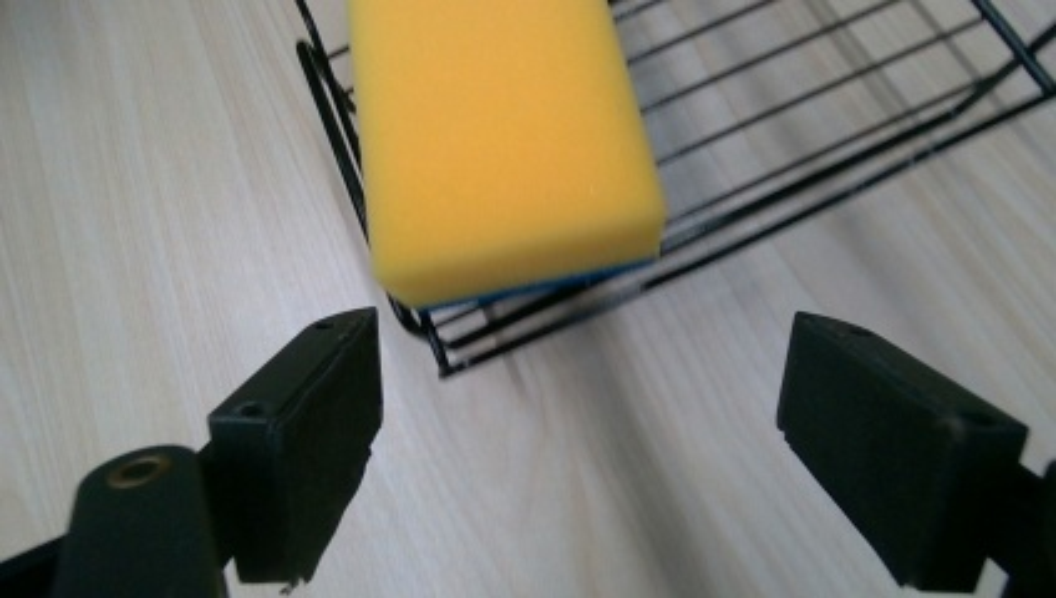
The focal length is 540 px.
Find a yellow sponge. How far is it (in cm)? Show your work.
Pixel: (514, 200)
Edges: (364, 155), (641, 128)
Span in the image = √((641 - 364)² + (155 - 128)²) = 278 px
Physical span ≈ 7.0 cm
Distance from the camera = focal length · physical span / span in the image = 540 · 7.0 / 278 = 13.6 cm
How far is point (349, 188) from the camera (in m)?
0.205
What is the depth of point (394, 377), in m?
0.189
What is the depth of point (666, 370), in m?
0.178
